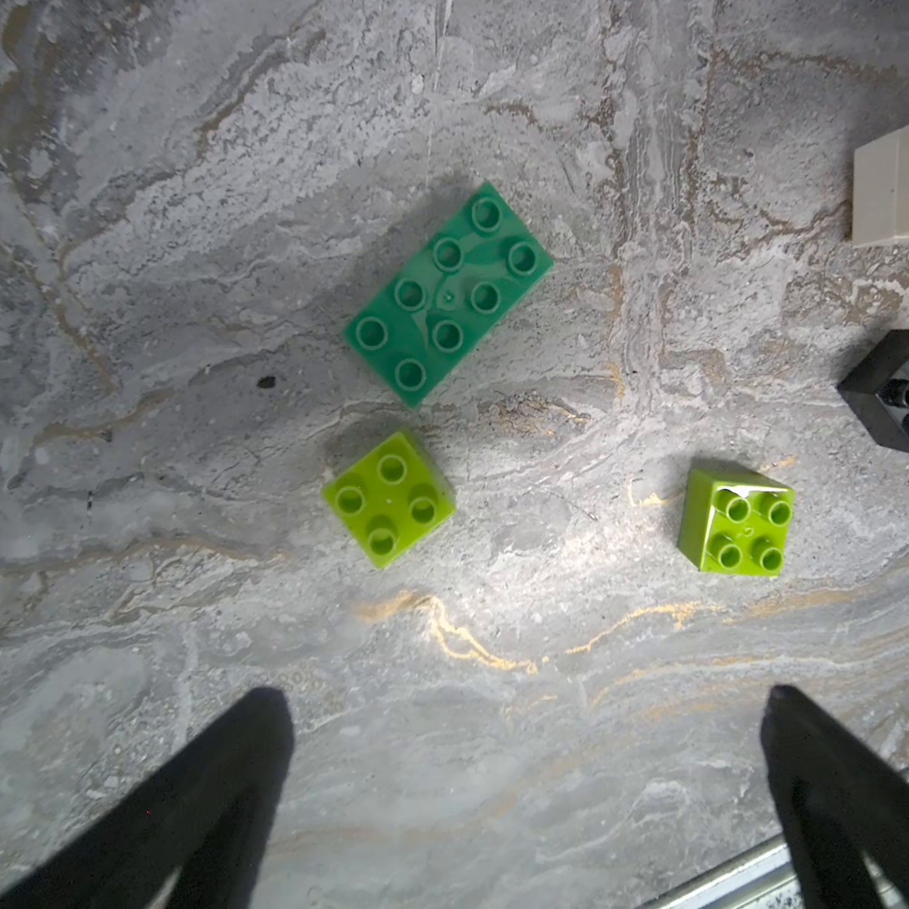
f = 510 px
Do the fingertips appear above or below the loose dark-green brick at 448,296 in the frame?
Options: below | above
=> below
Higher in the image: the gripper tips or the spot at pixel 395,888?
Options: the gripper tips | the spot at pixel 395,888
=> the gripper tips
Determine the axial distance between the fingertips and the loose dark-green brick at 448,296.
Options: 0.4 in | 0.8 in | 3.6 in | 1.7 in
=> 3.6 in
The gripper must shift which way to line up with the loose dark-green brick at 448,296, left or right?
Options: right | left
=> left
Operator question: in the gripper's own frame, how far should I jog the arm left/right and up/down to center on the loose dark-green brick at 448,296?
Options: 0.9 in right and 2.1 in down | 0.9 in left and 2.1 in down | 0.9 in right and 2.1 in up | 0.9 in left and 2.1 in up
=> 0.9 in left and 2.1 in up
